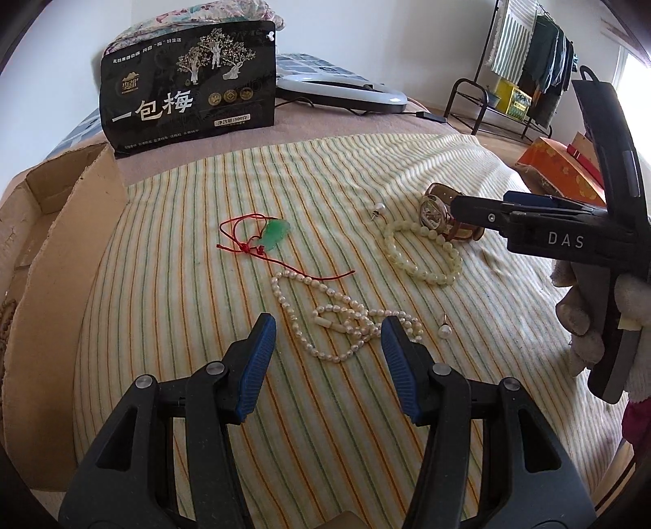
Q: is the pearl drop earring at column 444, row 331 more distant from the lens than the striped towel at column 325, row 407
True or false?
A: true
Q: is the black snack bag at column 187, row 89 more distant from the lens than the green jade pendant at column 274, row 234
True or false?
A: true
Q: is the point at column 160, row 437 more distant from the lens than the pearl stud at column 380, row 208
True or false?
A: false
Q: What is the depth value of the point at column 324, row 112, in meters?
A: 0.340
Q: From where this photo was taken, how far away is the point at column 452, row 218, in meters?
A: 0.174
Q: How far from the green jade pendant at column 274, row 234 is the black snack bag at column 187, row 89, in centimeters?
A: 23.3
